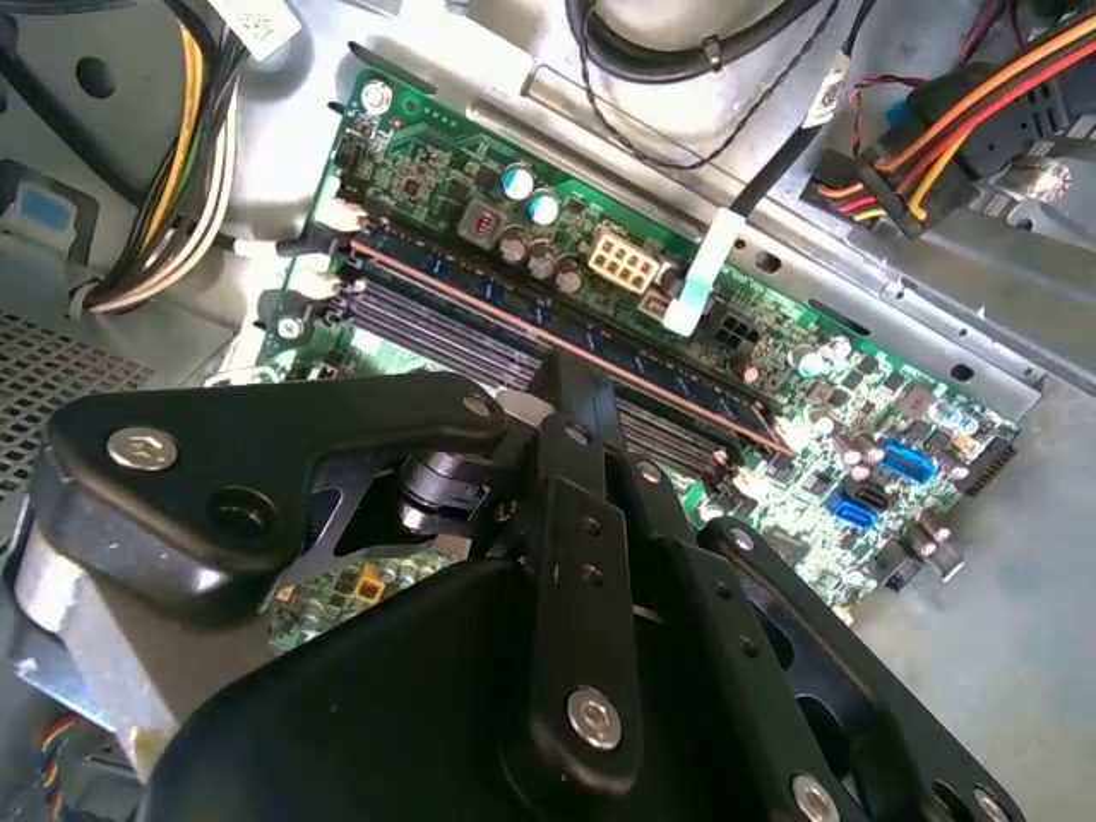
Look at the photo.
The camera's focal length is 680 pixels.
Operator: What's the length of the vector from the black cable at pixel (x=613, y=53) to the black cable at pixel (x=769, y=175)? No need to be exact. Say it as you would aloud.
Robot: five centimetres
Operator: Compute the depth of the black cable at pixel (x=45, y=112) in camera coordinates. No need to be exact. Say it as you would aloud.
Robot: nineteen centimetres
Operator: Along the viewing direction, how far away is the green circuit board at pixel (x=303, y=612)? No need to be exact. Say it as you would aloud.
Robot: twenty-six centimetres
